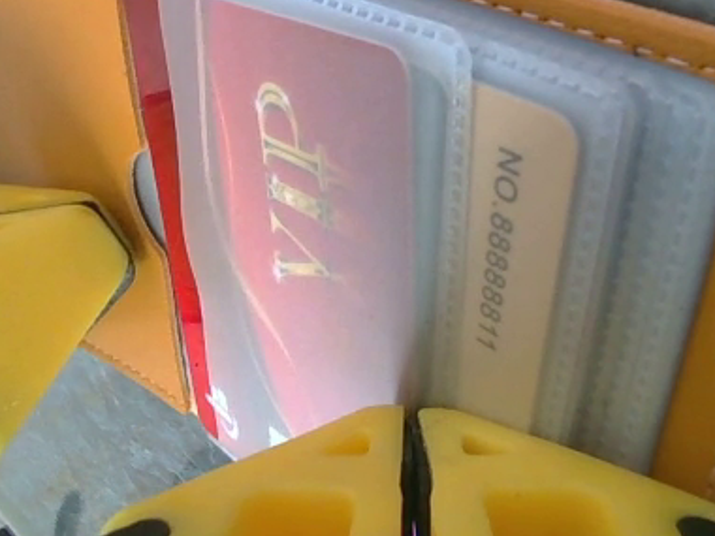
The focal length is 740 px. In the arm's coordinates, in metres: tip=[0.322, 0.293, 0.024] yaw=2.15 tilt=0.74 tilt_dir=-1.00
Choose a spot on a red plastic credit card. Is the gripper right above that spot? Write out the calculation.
Red plastic credit card: at (313, 226)
Where the gripper would land: (478, 393)
Error right in the picture ≈ -0.018 m
Error up in the picture ≈ 0.025 m
Picture right, in the arm's axes = (cos(yaw), sin(yaw)) = (cos(2.15), sin(2.15)) = (-0.547, 0.837)
Picture up, in the arm's axes = (-sin(yaw), cos(yaw)) = (-0.837, -0.547)
Move = error right × picture right + error up × picture up = -0.018 × (-0.547, 0.837) + 0.025 × (-0.837, -0.547) = (-0.011, -0.029) m
Target = tip + move = (0.322, 0.293) + (-0.011, -0.029) = (0.311, 0.264) m
Length of the move = √((-0.011)² + (-0.029)²) = 0.031 m
Lined up (within 0.02 m)? 0.031 ≥ 0.02, so no
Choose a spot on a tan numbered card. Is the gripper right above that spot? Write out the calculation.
Tan numbered card: at (520, 262)
Where the gripper would land: (478, 393)
Error right in the picture ≈ 0.011 m
Error up in the picture ≈ 0.031 m
Picture right, in the arm's axes = (cos(yaw), sin(yaw)) = (cos(2.15), sin(2.15)) = (-0.547, 0.837)
Picture up, in the arm's axes = (-sin(yaw), cos(yaw)) = (-0.837, -0.547)
Move = error right × picture right + error up × picture up = 0.011 × (-0.547, 0.837) + 0.031 × (-0.837, -0.547) = (-0.032, -0.008) m
Target = tip + move = (0.322, 0.293) + (-0.032, -0.008) = (0.290, 0.285) m
Length of the move = √((-0.032)² + (-0.008)²) = 0.033 m
Lined up (within 0.02 m)? 0.033 ≥ 0.02, so no
